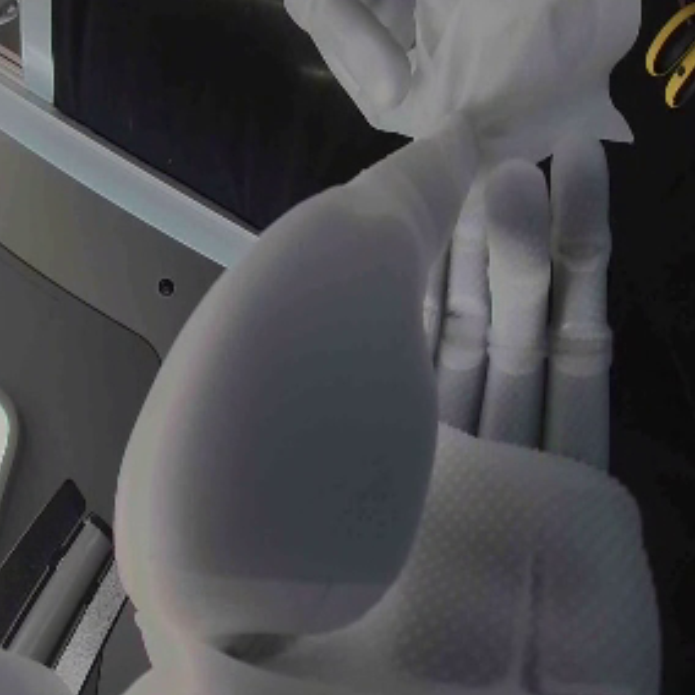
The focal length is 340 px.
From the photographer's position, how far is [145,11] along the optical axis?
0.825m

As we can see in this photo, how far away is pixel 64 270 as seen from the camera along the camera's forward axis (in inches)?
47.91

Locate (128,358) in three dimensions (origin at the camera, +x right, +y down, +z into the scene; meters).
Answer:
(-0.969, 0.081, 1.312)

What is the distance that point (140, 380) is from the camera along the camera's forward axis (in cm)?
131.8

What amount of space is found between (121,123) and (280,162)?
851 mm

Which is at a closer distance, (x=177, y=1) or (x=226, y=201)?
(x=177, y=1)

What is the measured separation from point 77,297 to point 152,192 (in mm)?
582

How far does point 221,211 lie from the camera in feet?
5.303

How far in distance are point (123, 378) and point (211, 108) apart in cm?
100.4

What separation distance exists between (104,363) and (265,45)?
4.088 feet

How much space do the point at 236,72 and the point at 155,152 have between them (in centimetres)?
64.8

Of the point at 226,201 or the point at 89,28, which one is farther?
the point at 226,201

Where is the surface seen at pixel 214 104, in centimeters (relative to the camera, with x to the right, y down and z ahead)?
(-56.0, -76.9, 112.9)

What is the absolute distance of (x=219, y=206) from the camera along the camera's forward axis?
1598 mm

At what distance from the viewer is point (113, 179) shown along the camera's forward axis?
1.374 meters

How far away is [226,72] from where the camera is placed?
1.016m

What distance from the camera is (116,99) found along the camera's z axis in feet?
3.711

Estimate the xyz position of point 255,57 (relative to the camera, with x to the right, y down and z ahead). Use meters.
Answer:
(-0.343, -0.813, 0.963)

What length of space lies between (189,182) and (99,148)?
560mm

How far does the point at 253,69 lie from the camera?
39.48 inches
